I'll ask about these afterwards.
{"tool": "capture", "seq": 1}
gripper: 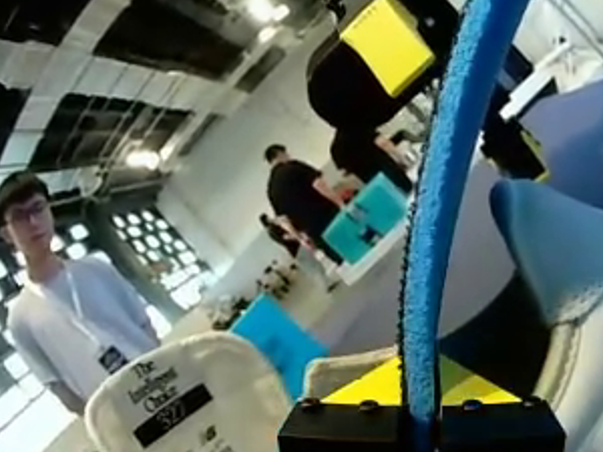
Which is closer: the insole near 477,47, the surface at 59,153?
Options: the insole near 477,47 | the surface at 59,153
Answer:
the insole near 477,47
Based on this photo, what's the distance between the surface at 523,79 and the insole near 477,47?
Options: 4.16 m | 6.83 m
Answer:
4.16 m
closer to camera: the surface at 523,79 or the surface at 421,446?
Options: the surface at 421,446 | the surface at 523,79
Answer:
the surface at 421,446
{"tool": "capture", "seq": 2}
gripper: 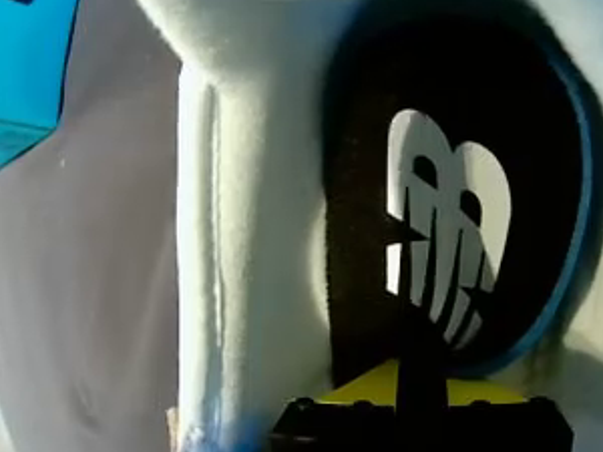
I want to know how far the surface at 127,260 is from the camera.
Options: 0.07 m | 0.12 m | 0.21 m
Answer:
0.21 m
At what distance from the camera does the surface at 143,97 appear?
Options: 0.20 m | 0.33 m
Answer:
0.20 m
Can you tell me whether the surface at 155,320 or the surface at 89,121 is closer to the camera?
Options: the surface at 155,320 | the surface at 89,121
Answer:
the surface at 155,320
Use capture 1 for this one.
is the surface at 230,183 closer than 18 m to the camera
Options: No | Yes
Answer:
Yes
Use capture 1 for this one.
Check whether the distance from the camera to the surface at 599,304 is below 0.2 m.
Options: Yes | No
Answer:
Yes
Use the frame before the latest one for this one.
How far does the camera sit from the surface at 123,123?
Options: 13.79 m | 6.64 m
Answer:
6.64 m
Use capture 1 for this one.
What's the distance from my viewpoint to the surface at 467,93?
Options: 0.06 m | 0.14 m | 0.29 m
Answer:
0.06 m
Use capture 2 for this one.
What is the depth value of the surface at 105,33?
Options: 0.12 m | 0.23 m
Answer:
0.23 m
